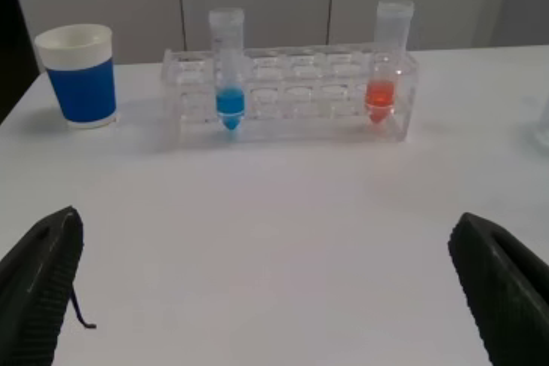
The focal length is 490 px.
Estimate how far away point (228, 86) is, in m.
0.468
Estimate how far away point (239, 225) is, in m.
0.395
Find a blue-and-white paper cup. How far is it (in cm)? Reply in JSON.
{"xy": [73, 47], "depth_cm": 47.1}
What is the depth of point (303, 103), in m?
0.472
